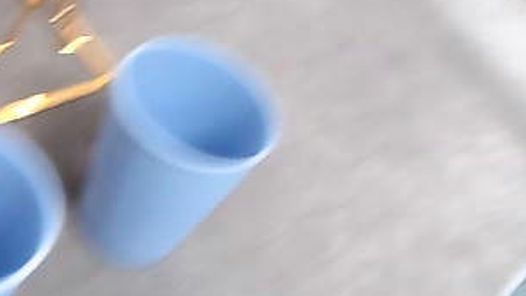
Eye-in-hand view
[INFO] the cup at pixel (190,121) size along longest axis (m): 0.123
[INFO] width across the cup at pixel (190,121) (m): 0.075
[INFO] the cup at pixel (190,121) distance from lens (m): 0.428
